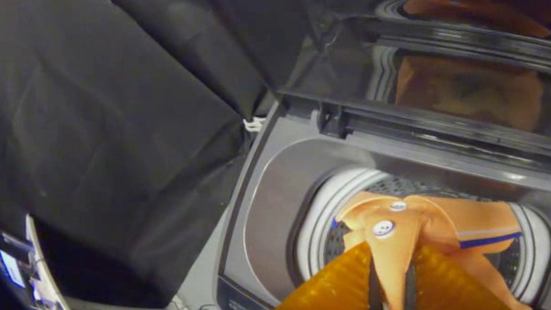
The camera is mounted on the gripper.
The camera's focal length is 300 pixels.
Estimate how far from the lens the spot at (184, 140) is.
Somewhere near 107.9 cm.
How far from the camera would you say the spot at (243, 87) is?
96.3 cm.
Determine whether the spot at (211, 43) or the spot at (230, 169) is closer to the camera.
the spot at (211, 43)
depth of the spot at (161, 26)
76.3 cm or so.
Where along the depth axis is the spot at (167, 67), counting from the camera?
85.9 cm, roughly.
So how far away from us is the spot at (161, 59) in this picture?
83.2 cm from the camera.
